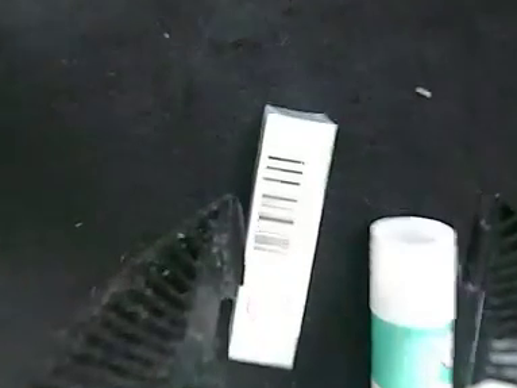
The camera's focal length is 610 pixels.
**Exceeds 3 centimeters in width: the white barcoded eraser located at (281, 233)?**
no

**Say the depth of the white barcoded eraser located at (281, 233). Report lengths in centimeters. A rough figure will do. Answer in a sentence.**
The white barcoded eraser located at (281, 233) is at a depth of 14 centimeters.

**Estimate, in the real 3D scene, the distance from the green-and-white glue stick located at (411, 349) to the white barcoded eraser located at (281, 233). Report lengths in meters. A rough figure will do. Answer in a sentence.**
A straight line from the green-and-white glue stick located at (411, 349) to the white barcoded eraser located at (281, 233) would be 0.04 meters long.

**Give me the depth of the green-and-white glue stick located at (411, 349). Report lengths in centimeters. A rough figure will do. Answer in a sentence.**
The distance from the camera to the green-and-white glue stick located at (411, 349) is 14 centimeters.

